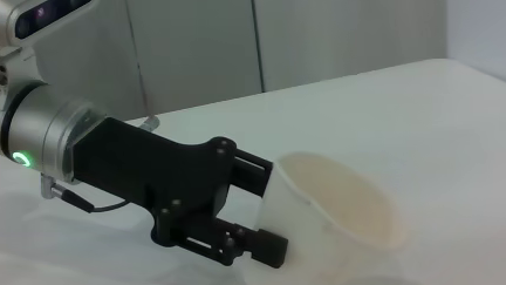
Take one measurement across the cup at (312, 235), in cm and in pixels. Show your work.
Physical size ≈ 7.3 cm
Endpoints: (270, 173), (344, 281)
Apparent size = √((344 - 270)² + (281 - 173)²) = 131 px
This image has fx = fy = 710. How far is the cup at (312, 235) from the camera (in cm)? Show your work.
Depth = focal length · physical size / apparent size = 710 · 7.3 / 131 = 39.6 cm
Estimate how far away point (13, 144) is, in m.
0.443
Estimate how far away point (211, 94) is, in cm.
199.8
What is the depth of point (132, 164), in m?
0.424
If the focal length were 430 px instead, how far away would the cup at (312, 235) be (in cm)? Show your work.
Depth = focal length · physical size / apparent size = 430 · 7.3 / 131 = 24.0 cm
